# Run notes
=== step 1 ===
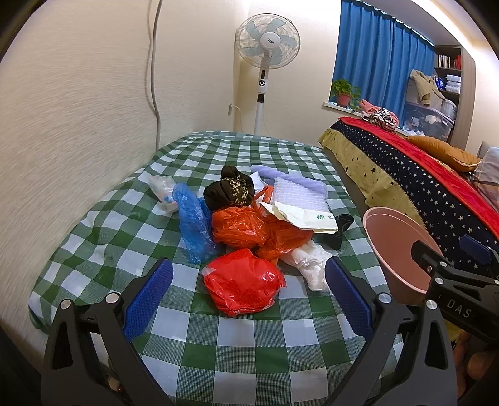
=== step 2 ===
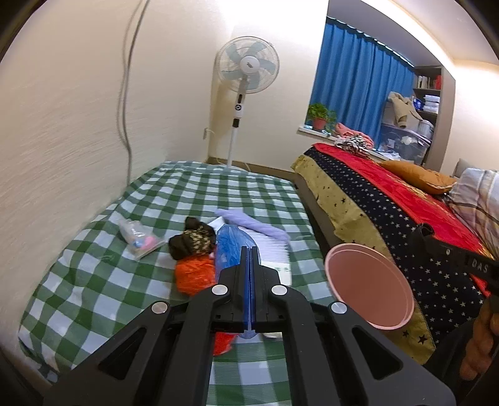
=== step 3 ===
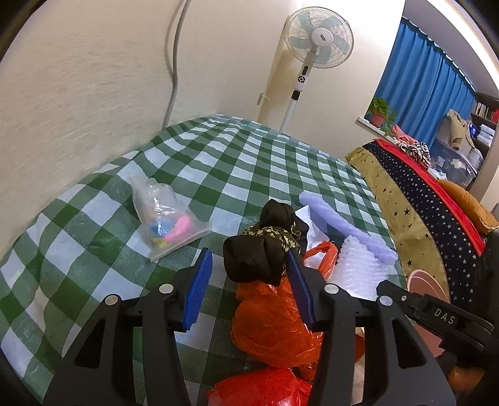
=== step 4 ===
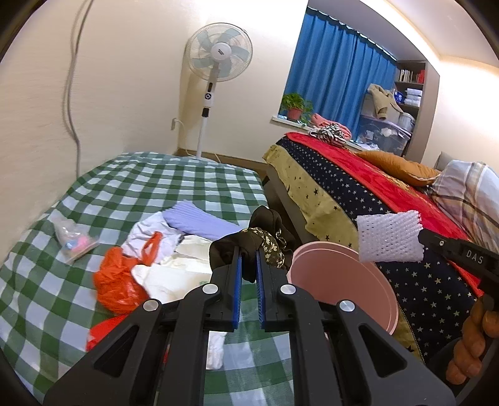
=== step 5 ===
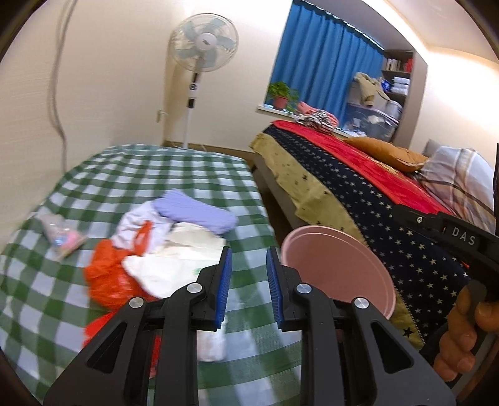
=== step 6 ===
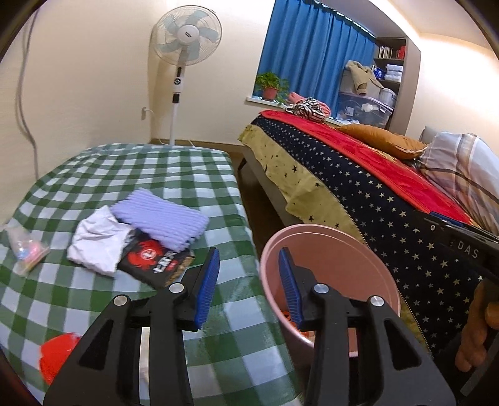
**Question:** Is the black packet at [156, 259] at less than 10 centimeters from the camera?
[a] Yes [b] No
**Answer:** [b]

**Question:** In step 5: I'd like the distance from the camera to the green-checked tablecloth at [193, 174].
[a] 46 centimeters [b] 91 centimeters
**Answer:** [a]

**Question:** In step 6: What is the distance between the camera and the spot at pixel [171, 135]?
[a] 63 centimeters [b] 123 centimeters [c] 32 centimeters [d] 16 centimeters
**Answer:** [b]

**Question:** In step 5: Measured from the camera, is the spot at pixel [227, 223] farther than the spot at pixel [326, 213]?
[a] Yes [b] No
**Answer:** [b]

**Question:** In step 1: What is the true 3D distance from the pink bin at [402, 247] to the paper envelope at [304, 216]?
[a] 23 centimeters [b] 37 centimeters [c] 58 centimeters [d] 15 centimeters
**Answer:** [b]

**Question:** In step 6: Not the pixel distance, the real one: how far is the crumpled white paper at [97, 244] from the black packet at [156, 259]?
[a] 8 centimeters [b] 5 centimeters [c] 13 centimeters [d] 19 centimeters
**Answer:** [a]

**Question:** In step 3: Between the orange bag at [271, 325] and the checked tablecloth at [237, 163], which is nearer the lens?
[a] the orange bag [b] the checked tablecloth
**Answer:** [a]

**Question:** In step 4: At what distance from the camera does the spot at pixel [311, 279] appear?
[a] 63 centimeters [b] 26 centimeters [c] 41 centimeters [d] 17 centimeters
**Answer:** [c]

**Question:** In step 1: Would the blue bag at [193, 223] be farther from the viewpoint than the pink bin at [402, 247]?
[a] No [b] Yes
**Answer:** [a]

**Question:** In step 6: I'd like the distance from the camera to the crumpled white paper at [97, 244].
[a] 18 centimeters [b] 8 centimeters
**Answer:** [a]

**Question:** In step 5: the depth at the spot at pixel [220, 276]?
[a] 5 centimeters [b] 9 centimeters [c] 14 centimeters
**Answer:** [b]

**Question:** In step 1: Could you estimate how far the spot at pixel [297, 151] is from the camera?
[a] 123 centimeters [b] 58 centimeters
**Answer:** [b]

